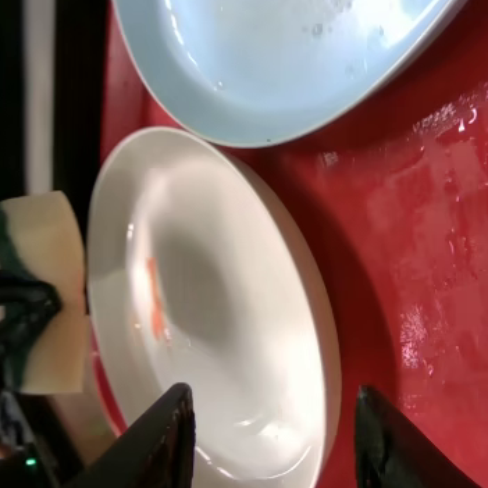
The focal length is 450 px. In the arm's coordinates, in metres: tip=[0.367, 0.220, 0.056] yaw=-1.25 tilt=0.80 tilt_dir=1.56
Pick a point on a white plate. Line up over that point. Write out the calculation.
White plate: at (186, 213)
Going straight down, the gripper lands at: (416, 324)
Gap right in the image ≈ -0.118 m
Gap up in the image ≈ 0.022 m
Image right, in the arm's axes = (cos(yaw), sin(yaw)) = (cos(-1.25), sin(-1.25)) = (0.315, -0.949)
Image up, in the arm's axes = (-sin(yaw), cos(yaw)) = (0.949, 0.315)
Move = gap right * image right + gap up * image up = -0.118 * (0.315, -0.949) + 0.022 * (0.949, 0.315) = (-0.016, 0.119) m
New position = tip + move = (0.367, 0.220) + (-0.016, 0.119) = (0.351, 0.339) m
Length of the move = sqrt((-0.016)^2 + 0.119^2) = 0.120 m
Lined up already (within 0.02 m)? 0.120 >= 0.02, so no
